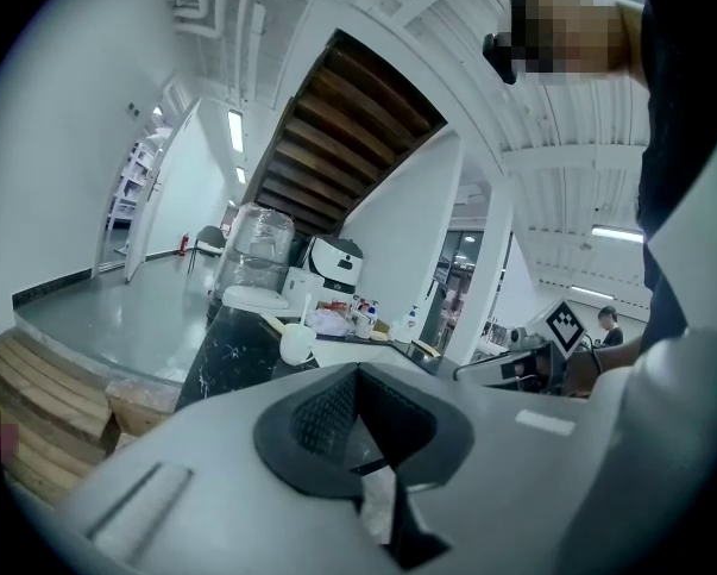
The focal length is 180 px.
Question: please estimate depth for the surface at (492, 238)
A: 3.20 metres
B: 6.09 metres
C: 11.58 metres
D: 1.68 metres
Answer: D

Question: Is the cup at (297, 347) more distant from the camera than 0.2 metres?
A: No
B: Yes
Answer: B

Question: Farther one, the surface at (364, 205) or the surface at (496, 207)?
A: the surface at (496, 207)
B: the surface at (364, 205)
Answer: B

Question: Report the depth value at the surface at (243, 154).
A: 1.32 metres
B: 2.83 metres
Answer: B

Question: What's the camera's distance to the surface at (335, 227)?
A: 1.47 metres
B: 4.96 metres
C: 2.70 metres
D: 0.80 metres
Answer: C

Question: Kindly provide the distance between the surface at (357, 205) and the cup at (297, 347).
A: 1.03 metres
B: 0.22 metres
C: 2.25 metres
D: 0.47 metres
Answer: C

